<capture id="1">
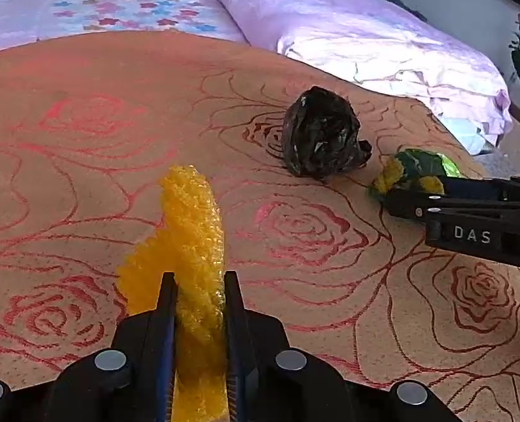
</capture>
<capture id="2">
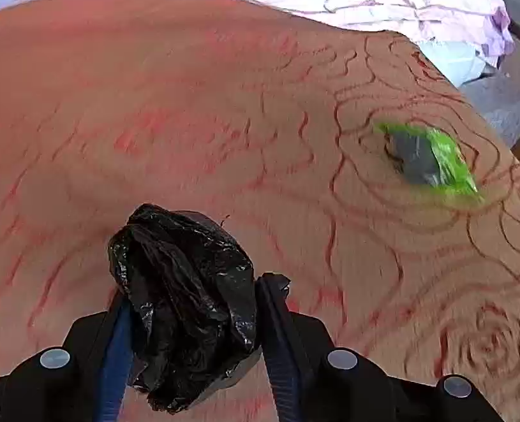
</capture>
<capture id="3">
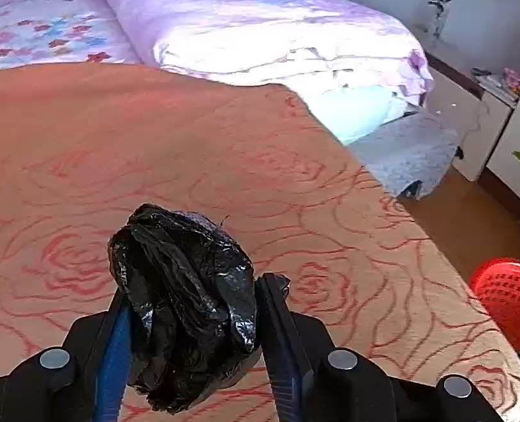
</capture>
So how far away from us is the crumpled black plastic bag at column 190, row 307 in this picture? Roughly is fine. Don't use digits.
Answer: Ninety-seven millimetres
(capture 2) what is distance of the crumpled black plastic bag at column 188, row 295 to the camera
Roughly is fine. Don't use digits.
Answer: Ninety-nine millimetres
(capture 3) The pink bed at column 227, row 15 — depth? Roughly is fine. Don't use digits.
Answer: Seven hundred forty-one millimetres
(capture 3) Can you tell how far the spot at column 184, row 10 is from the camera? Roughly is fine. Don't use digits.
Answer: Seven hundred twenty-five millimetres
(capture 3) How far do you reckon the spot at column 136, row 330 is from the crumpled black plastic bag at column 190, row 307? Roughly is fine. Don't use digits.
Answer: Sixteen millimetres
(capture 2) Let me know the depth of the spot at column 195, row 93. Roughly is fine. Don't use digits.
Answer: Two hundred twenty-nine millimetres
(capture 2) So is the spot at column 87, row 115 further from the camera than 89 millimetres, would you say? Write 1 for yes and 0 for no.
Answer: 1
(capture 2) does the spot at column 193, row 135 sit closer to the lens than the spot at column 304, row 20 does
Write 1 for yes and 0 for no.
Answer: 1
